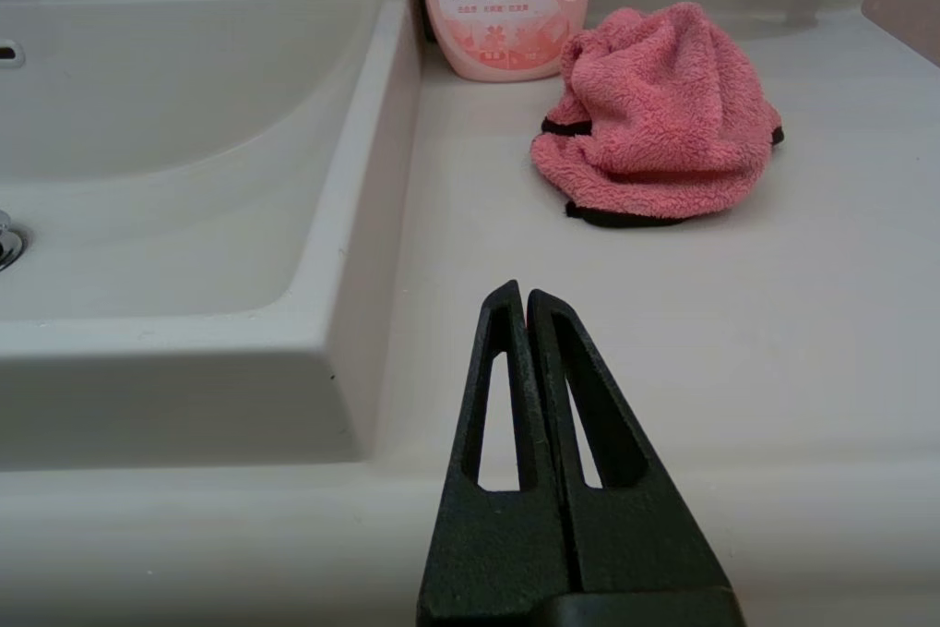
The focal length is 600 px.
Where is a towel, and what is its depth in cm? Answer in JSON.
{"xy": [656, 115], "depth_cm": 28.3}
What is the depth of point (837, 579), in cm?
19.5
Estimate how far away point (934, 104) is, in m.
0.376
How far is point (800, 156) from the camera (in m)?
0.339
